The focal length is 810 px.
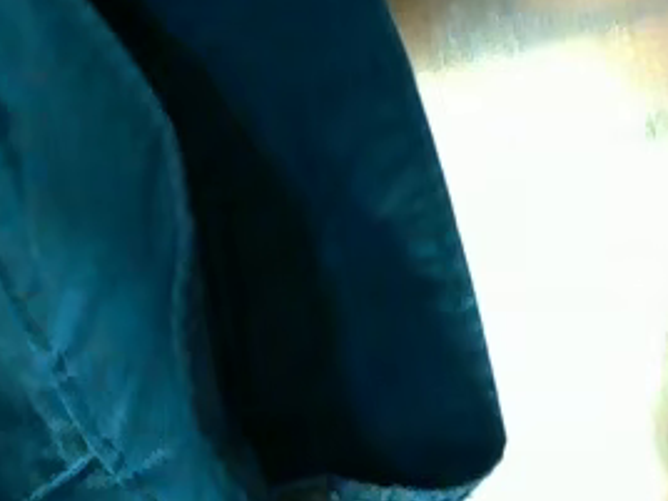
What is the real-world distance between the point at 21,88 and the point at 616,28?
125 millimetres

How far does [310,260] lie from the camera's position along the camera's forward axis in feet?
0.563

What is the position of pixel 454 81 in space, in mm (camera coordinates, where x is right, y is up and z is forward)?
(25, 35, 171)

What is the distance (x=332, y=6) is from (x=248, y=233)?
1.96 inches

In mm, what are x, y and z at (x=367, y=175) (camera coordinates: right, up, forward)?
(6, 15, 166)

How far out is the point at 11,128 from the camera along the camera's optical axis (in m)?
0.179

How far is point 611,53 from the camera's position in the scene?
0.538ft

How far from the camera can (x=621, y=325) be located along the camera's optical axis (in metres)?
0.189

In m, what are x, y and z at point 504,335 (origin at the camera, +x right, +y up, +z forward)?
(0.040, -0.020, 0.195)

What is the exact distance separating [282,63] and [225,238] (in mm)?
39

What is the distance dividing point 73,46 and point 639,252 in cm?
12.9

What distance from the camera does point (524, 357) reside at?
19.7 cm

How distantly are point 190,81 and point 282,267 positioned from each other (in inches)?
1.75

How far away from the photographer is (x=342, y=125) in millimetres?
166

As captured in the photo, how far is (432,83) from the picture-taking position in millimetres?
172

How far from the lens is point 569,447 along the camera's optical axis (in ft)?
0.673

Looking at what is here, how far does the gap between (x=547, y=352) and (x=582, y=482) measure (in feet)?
0.131

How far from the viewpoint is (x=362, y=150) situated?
0.166 meters
